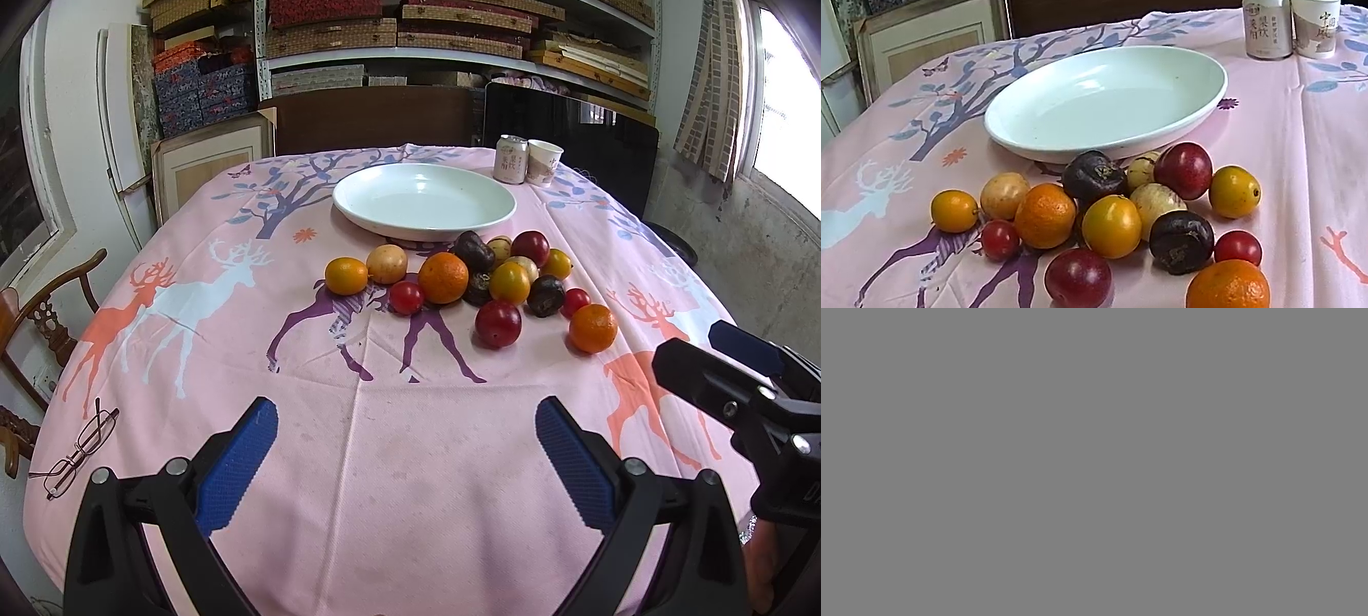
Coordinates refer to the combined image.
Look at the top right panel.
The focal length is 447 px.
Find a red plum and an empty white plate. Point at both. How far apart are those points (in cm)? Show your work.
Red plum: pixel (1079, 279), depth ≈ 25.7 cm
Empty white plate: pixel (1105, 100), depth ≈ 49.3 cm
Gap in the image plane ≈ 16.5 cm
Depth gap = 49.3 − 25.7 = 23.6 cm
Distance = √(gap in the image plane² + depth gap²) = √(16.5² + 23.6²) = 28.8 cm
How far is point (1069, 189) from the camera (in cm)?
31.4
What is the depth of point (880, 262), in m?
0.355
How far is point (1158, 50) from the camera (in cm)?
52.3
